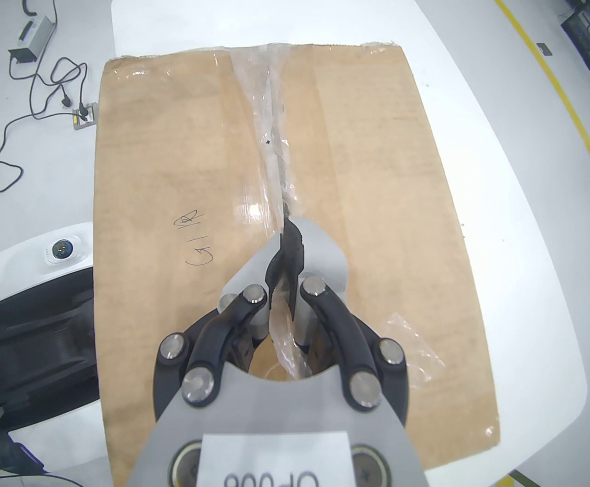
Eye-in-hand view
Looking at this photo, is the surface at 498,158 farther from the camera than the floor socket located at 84,116? (Y/N) -> N.
Where along the depth axis is the surface at 408,320, counting from the camera (cm)? -> 13.8 cm.
Work out how far the floor socket located at 84,116 is from the surface at 408,320. (in cm) -> 140.1 cm.
Of the surface at 192,115 and the surface at 429,103, which has the smaller depth? -> The surface at 192,115.
Quick one: depth of the surface at 435,138 (cm)? -> 35.2 cm.
